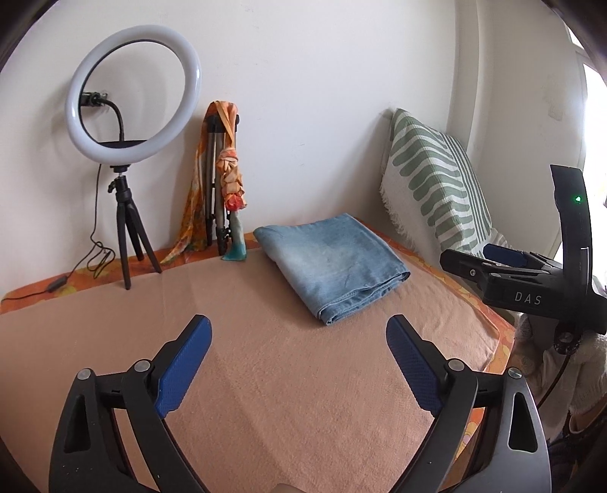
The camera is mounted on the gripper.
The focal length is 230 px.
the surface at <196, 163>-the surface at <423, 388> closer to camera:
the surface at <423, 388>
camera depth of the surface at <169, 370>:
68 mm
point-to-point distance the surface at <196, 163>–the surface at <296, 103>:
281 mm
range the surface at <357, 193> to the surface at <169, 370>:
776 mm
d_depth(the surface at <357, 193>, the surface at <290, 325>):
403 mm
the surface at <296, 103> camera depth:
484 mm
